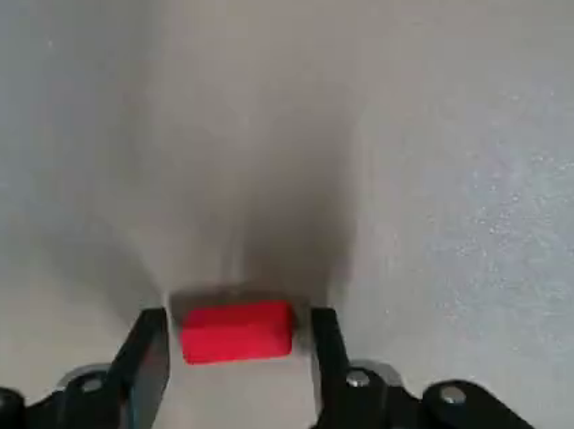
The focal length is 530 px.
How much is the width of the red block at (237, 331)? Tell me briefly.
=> 1.5 centimeters, roughly.
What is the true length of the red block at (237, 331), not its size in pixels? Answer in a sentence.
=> My estimate is 3.2 centimeters.
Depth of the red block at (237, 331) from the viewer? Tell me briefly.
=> Approximately 15.0 centimeters.
